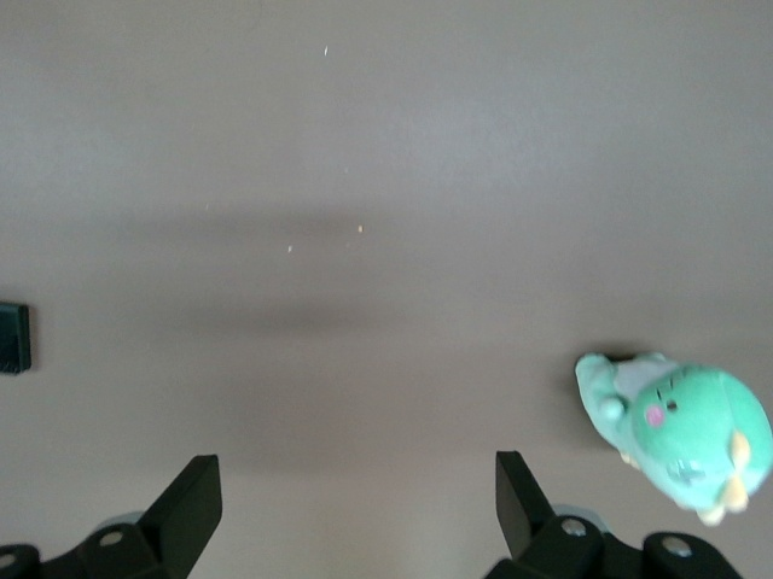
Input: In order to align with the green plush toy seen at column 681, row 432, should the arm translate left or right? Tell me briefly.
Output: Right, judging by the image.
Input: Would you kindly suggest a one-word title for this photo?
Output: Plushie
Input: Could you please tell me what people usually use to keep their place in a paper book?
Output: a bookmark
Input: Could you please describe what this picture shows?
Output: A mint-green plush toy with a pink cheek lies on a grey surface at the right, with a small dark object at the left edge and two black gripper fingers at the bottom.
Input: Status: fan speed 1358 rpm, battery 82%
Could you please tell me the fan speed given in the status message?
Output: 1358 rpm
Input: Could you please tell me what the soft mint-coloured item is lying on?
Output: a smooth grey surface
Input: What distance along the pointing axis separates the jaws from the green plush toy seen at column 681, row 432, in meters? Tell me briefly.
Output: The green plush toy seen at column 681, row 432: 0.205 metres.
